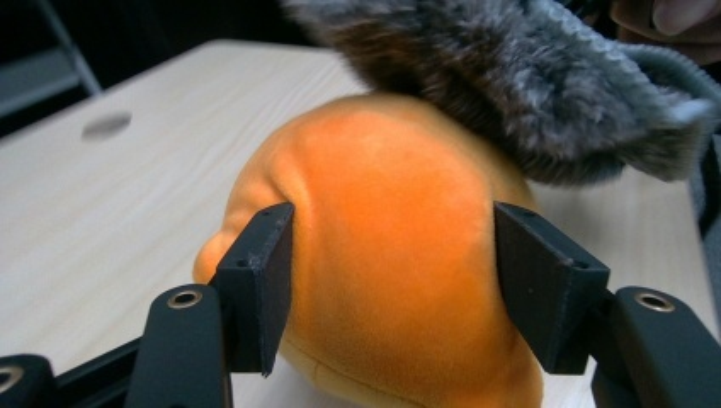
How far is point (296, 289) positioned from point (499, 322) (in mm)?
48

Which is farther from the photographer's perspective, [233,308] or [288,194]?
[288,194]

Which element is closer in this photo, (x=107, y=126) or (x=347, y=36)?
(x=347, y=36)

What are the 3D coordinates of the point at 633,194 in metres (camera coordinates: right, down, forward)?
(0.187, -0.007, 0.251)

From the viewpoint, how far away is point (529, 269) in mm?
78

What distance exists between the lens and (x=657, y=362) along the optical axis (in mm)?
51

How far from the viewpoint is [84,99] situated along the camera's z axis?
1788 mm

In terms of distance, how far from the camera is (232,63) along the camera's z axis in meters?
0.505

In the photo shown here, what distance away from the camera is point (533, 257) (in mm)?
77

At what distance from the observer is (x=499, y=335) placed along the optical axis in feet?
0.277

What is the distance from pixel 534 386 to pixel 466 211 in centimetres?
4.6

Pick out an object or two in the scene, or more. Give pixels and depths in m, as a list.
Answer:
- orange plush (400, 281): 0.084 m

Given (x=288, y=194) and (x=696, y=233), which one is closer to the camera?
(x=288, y=194)

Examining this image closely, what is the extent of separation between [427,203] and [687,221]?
23.6 centimetres

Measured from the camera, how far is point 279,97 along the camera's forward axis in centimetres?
41.0

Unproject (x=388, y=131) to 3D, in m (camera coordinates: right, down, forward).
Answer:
(0.007, -0.019, 0.095)

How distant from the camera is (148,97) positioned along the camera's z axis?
442 mm

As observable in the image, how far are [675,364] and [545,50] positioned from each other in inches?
3.45
